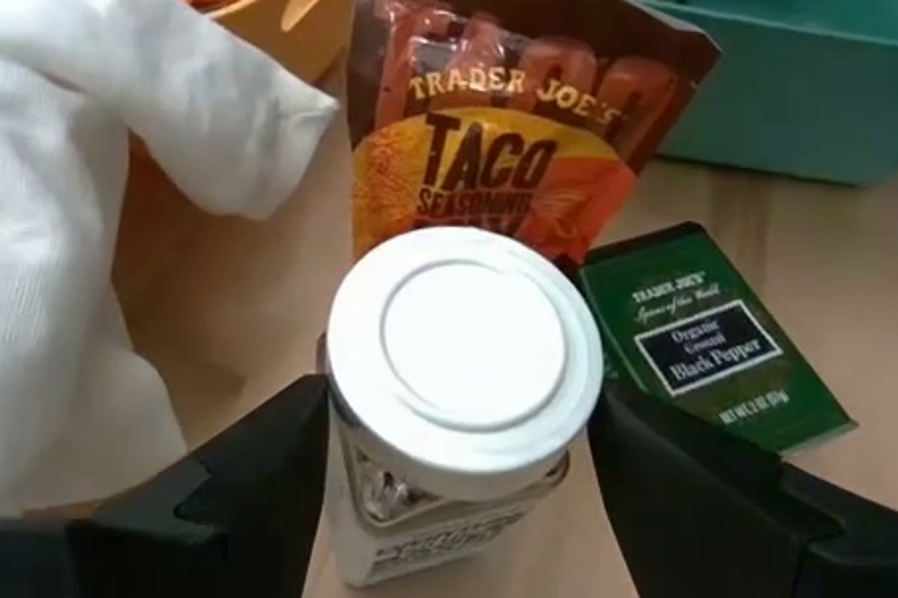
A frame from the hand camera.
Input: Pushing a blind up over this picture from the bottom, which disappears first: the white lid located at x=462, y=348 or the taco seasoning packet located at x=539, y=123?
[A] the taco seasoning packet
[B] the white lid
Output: B
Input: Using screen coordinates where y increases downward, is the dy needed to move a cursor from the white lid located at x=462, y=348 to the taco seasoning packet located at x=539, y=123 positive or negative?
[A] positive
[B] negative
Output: B
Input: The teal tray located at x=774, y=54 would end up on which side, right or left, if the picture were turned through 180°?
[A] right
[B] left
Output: B
